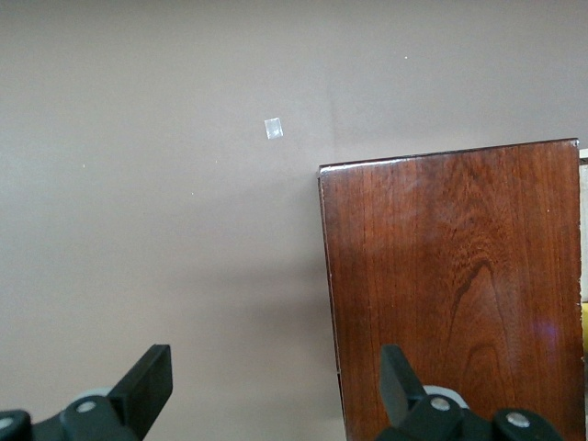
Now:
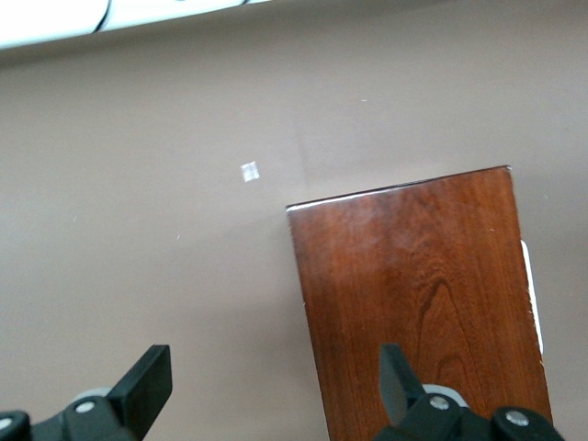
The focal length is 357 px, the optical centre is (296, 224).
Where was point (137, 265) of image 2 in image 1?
[148, 220]
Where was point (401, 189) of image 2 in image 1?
[450, 157]
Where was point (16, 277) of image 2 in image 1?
[21, 223]
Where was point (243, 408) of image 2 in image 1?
[250, 374]
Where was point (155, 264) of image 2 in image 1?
[167, 220]
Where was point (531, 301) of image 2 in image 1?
[579, 293]
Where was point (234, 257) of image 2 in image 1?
[251, 220]
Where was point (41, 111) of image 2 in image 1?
[50, 44]
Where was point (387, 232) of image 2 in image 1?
[430, 204]
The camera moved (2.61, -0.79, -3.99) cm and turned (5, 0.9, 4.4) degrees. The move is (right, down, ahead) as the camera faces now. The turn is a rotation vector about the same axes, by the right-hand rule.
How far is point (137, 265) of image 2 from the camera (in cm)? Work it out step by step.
In image 1: (148, 220)
Lens distortion: small
Without the rotation = (148, 220) rotated by (-5, -0.9, -4.4) degrees = (142, 263)
Disparity in x = 142 - 137 = 5 px, too small to triangulate
Depth by eye ≈ 61.2 cm
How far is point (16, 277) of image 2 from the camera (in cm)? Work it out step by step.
In image 1: (21, 223)
Lens distortion: small
Without the rotation = (21, 223) rotated by (-5, -0.9, -4.4) degrees = (12, 276)
Disparity in x = 12 - 16 = -4 px, too small to triangulate
Depth by eye ≈ 61.4 cm
